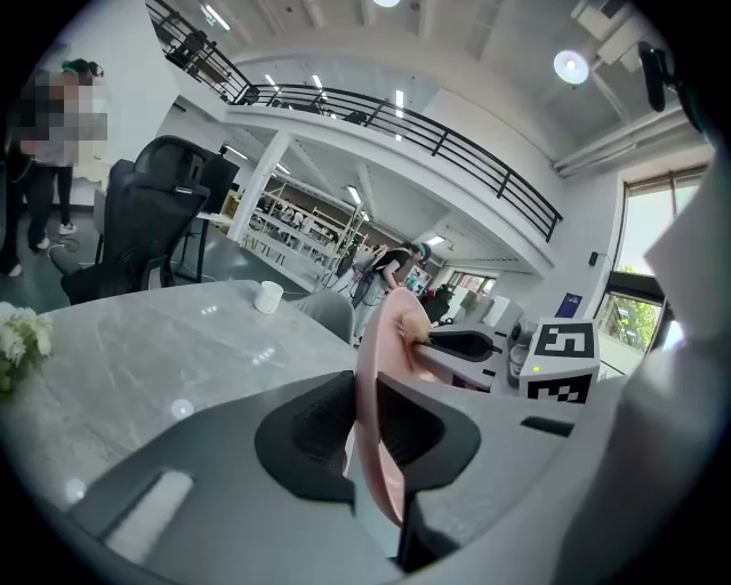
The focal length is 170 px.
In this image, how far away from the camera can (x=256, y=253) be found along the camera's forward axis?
10.871ft

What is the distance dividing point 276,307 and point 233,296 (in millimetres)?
180

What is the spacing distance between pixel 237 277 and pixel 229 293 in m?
1.984

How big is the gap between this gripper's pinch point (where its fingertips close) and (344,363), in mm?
559

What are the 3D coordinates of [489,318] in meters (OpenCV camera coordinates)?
(2.398, 0.590, 2.809)

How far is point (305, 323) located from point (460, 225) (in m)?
3.880

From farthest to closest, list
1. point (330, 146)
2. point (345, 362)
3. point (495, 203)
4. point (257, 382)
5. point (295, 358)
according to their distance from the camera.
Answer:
point (330, 146) → point (495, 203) → point (345, 362) → point (295, 358) → point (257, 382)

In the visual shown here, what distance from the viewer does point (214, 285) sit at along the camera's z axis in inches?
21.72

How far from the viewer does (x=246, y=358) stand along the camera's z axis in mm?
395

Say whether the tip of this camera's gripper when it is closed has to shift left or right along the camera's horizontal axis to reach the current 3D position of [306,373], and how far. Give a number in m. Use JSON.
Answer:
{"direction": "left", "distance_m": 0.178}

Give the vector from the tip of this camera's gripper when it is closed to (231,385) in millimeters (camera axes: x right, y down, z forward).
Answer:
(-308, 172, 195)

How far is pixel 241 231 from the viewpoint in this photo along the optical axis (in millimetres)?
2949

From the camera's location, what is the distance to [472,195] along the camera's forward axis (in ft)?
7.179

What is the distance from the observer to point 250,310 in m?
0.570

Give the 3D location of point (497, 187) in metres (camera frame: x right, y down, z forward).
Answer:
(2.348, -1.732, 2.303)

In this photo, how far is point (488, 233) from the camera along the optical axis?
240.4 centimetres

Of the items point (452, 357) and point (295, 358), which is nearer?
point (452, 357)

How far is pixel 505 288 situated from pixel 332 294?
13.262 ft

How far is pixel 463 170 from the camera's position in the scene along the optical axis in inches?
92.77

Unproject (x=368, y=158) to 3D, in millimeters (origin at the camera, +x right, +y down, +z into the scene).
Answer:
(90, -2035, 2347)

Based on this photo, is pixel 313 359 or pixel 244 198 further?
pixel 244 198

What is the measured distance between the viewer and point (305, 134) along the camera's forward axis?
7.886 ft

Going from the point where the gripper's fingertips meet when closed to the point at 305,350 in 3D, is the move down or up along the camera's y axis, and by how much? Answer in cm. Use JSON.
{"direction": "down", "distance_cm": 16.8}

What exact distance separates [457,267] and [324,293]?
5413 millimetres

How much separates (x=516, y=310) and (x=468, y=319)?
1000 millimetres

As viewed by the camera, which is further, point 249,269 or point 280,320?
point 249,269

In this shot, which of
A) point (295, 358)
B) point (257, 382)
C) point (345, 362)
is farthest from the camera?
point (345, 362)
